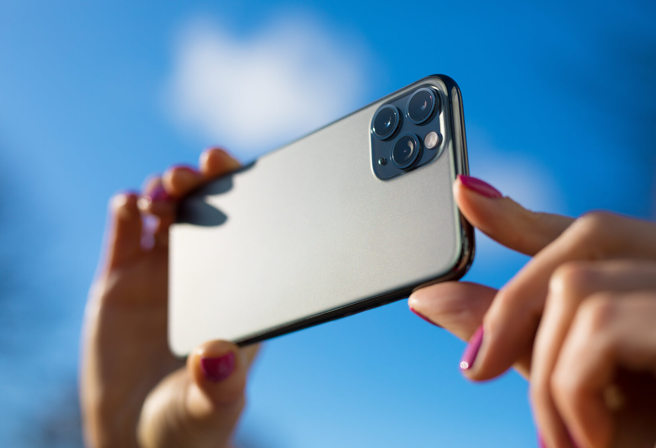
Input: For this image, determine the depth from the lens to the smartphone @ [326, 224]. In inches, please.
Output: 7.2 inches.
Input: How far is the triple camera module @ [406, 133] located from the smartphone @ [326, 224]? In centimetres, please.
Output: 4.5 centimetres.
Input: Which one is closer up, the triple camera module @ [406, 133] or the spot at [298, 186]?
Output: The triple camera module @ [406, 133].
